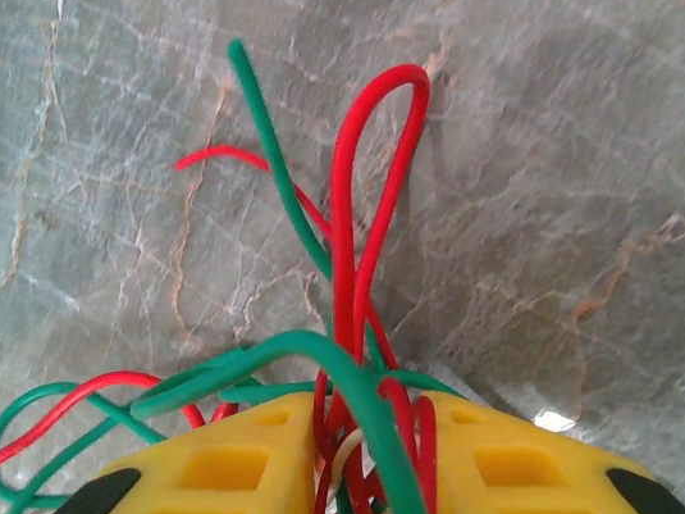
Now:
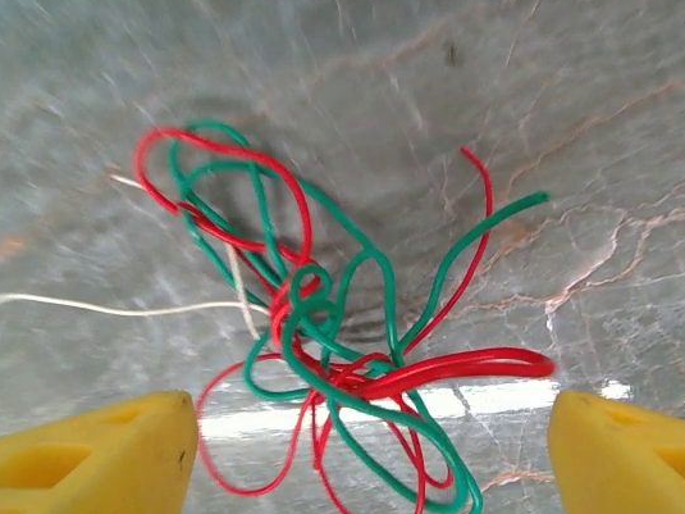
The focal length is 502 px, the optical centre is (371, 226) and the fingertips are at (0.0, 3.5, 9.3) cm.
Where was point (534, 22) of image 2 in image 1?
[72, 133]
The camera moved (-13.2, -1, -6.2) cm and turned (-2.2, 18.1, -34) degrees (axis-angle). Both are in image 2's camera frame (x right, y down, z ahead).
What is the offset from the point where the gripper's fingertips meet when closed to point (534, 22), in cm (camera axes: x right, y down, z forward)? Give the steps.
In image 1: (72, 133)
Lens distortion: small
Without the rotation = (72, 133) rotated by (2.2, -18.1, 34) degrees = (-44, -162)
Parallax in x = -44 − 534 = -578 px
Pixels from centre = -44 − 371 = -415 px
Depth = (focal length × move right − pixels from centre × move ahead) / parallax = (502 × (-13.2) − (-415) × (-6.2)) / (-578) = (-6626.4 − 2573) / (-578) = -9199.4 / (-578) = 15.9 cm
Right of the camera = (x − centre x) × depth / focal length = (534 − 371) × 15.9 / 502 = 5.2 cm
Down from the camera = (y − centre y) × depth / focal length = (22 − 226) × 15.9 / 502 = -6.5 cm
From the fingertips = (right, down, depth) − fingertips = (5.2, -6.5, 15.9) − (0.0, 3.5, 9.3) = (5.2, -10.0, 6.6) cm
Between the fingers? no
